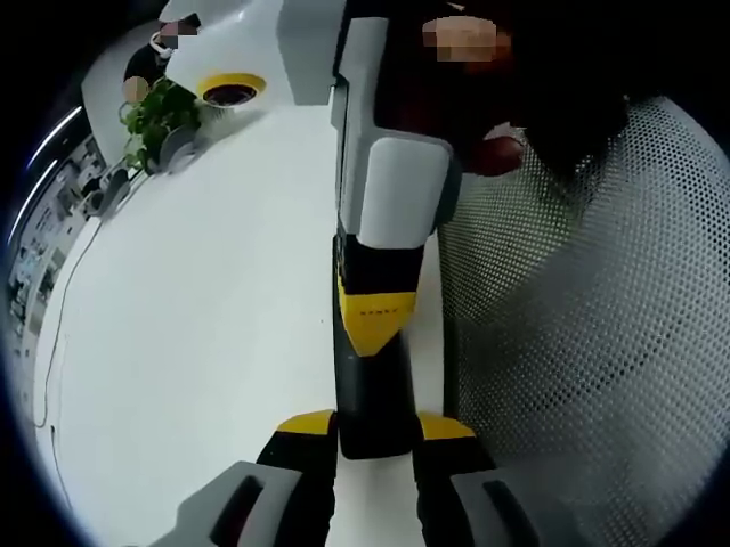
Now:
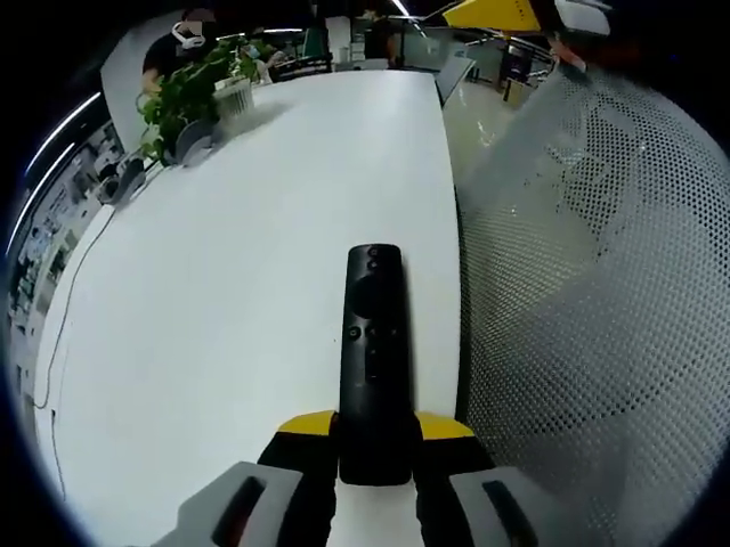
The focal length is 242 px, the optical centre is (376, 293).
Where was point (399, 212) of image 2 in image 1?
hidden
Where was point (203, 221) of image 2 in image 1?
[190, 223]
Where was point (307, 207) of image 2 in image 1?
[289, 203]
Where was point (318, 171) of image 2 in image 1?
[298, 169]
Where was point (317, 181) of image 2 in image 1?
[298, 178]
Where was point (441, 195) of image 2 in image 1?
hidden
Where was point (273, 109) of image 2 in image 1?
[252, 114]
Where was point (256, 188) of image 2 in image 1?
[239, 189]
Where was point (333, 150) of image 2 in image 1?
[312, 149]
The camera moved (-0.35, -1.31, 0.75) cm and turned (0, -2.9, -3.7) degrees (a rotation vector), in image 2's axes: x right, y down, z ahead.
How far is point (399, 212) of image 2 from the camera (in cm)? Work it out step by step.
Match in image 1: hidden, so can't triangulate
Estimated depth ≈ 20.6 cm
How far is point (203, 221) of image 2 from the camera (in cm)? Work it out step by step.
Match in image 1: (190, 223)
Lens distortion: too large to triangulate
Estimated depth ≈ 21.7 cm
